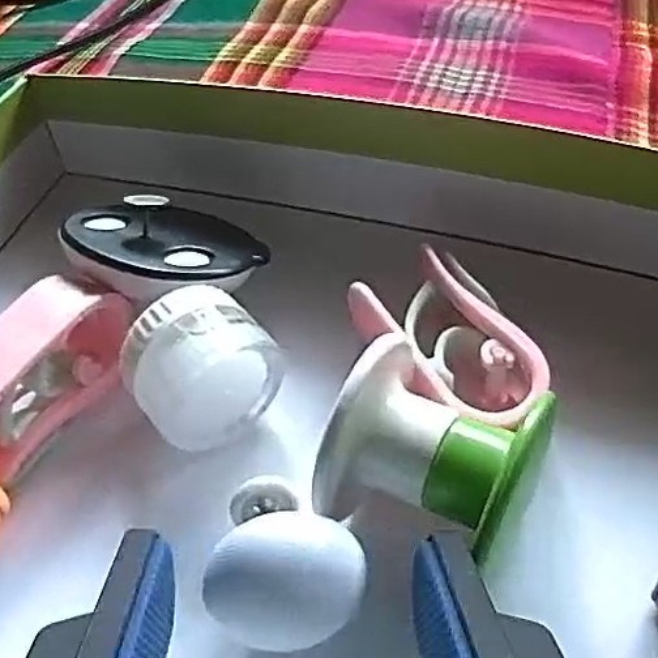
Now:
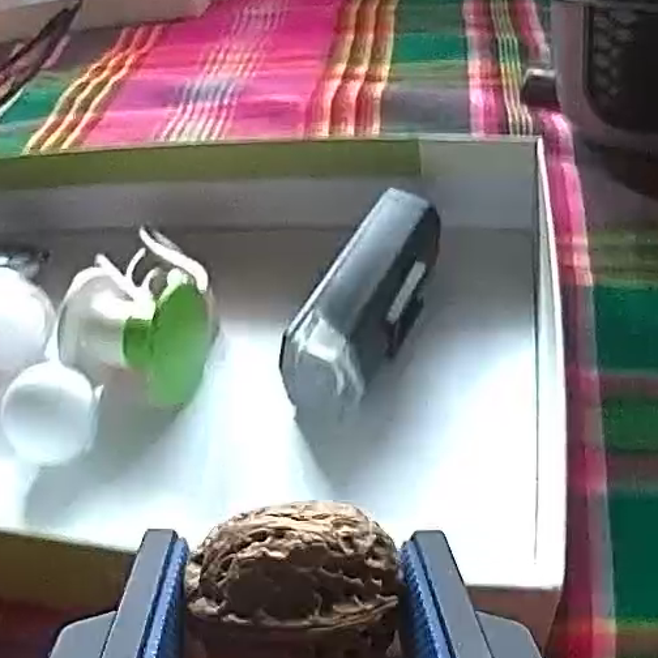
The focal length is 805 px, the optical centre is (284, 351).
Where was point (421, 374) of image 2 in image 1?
out of view
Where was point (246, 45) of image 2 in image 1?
out of view
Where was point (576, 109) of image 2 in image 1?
out of view
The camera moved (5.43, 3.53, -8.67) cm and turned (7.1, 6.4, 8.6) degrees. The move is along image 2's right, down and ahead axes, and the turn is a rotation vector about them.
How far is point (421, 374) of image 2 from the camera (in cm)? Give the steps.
Same point in image 1: out of view, so can't triangulate
Estimated depth: about 21.3 cm
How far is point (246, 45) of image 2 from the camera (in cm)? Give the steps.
Same point in image 1: out of view, so can't triangulate
Estimated depth: about 39.2 cm
